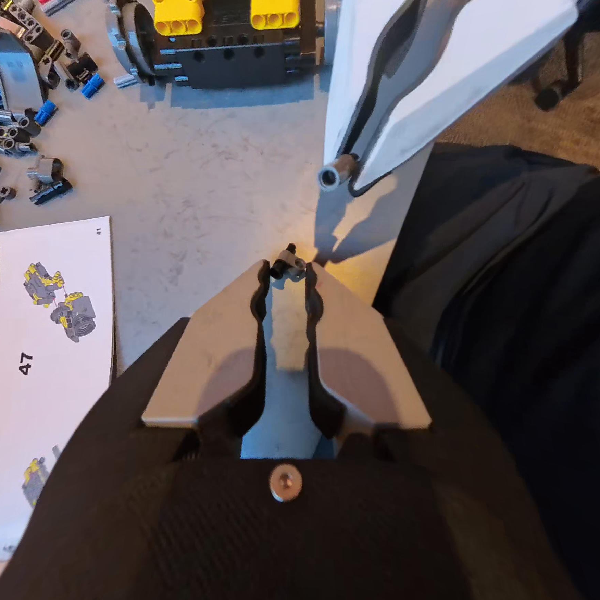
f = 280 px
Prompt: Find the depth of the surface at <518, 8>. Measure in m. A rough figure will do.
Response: 0.07 metres.

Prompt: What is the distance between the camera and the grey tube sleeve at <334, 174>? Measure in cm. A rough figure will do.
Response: 9 centimetres.

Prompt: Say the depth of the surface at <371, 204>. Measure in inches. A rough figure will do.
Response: 6 inches.

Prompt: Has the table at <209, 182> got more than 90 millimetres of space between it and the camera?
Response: Yep.

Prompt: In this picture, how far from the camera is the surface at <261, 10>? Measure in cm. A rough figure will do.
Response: 13 centimetres.

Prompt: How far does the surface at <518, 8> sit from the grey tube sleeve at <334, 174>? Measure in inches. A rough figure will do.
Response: 2 inches.

